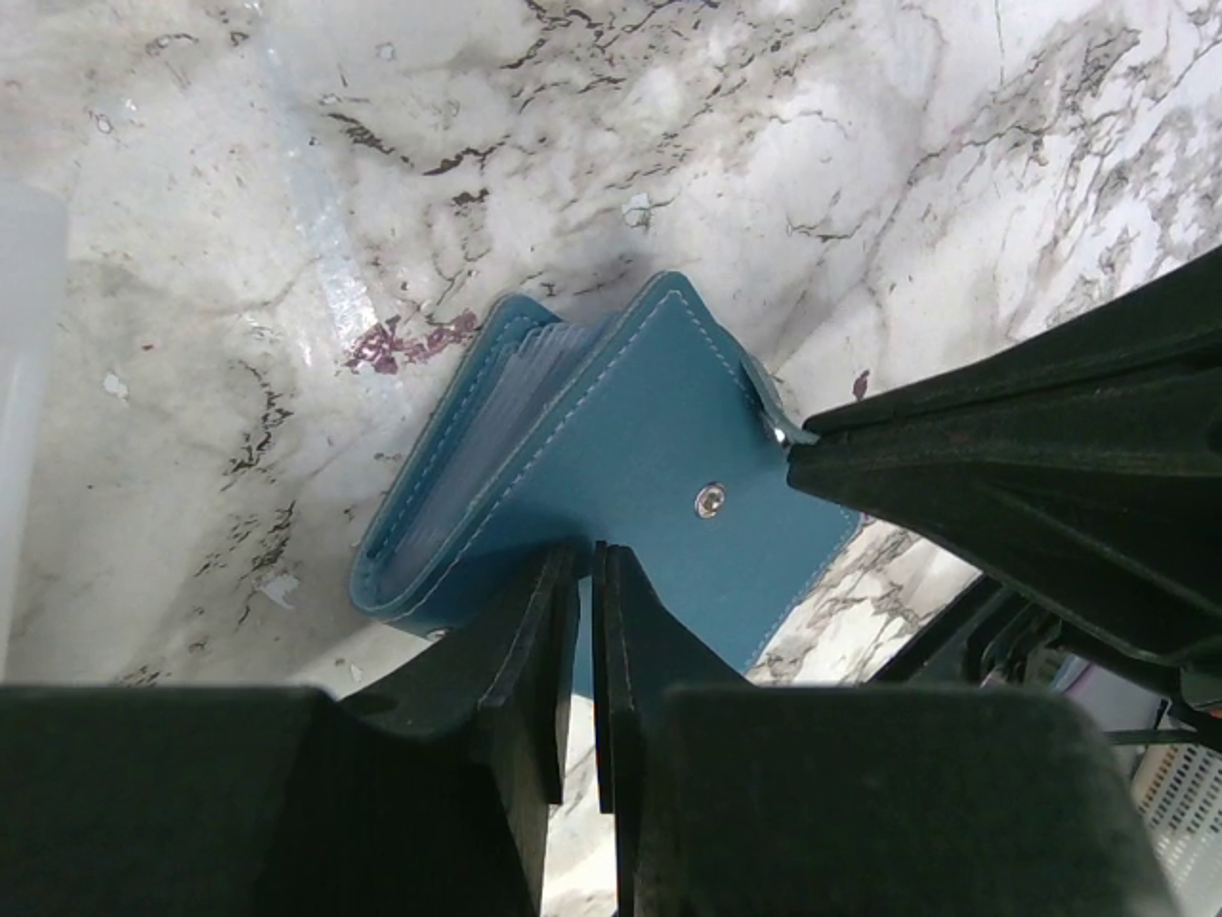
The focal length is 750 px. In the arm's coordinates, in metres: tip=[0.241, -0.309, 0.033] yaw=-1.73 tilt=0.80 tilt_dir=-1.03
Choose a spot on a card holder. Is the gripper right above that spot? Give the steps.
Card holder: pixel (634, 430)
Spot straight below the gripper: (583, 562)
Offset right in the image: about 0.011 m
Offset up in the image: about 0.025 m
Image right, in the arm's axes = (cos(yaw), sin(yaw)) = (cos(-1.73), sin(-1.73)) = (-0.159, -0.987)
Image up, in the arm's axes = (-sin(yaw), cos(yaw)) = (0.987, -0.159)
Move = offset right * image right + offset up * image up = 0.011 * (-0.159, -0.987) + 0.025 * (0.987, -0.159) = (0.023, -0.015) m
Target = tip + move = (0.241, -0.309) + (0.023, -0.015) = (0.264, -0.324) m
Length of the move = sqrt(0.023^2 + (-0.015)^2) = 0.027 m
Lined up (within 0.02 m)? 0.027 >= 0.02, so no
